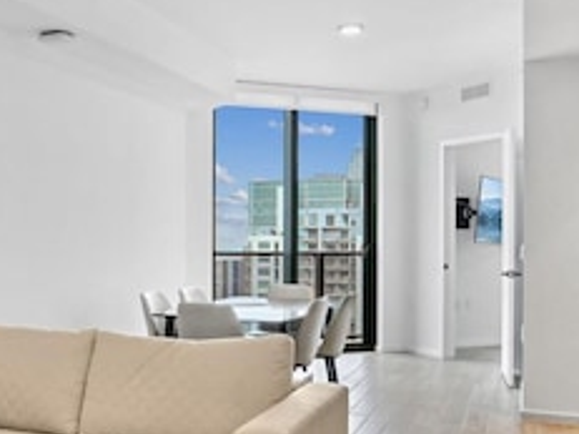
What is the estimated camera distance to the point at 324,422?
121 inches

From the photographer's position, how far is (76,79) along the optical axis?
18.9ft

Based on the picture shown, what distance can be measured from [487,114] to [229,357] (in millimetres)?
6002

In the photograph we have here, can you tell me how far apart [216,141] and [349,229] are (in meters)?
1.85

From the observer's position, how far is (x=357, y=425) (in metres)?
5.79

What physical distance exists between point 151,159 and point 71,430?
12.7 ft

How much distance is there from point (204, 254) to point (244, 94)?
176 centimetres

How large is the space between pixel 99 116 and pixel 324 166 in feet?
12.9

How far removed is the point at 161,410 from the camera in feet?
10.5

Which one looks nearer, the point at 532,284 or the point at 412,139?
the point at 532,284

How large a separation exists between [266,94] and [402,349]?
3.02 metres

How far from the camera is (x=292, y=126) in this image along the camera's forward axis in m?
9.35

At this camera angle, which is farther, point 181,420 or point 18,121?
point 18,121

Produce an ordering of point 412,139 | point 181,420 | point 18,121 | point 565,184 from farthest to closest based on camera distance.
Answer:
point 412,139 > point 565,184 > point 18,121 > point 181,420

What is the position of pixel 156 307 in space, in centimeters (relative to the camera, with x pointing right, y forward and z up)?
(-102, 652, -69)

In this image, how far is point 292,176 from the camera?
30.8ft

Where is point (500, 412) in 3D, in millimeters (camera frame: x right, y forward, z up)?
(1410, 6276, -1354)

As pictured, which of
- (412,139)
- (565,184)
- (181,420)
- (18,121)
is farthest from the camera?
(412,139)

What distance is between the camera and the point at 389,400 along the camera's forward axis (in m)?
6.66

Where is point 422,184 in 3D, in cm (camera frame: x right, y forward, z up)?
(133, 952, 33)

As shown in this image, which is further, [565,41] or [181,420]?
[565,41]

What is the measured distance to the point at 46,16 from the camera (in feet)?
15.0

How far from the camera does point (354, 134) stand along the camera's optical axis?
9.72m
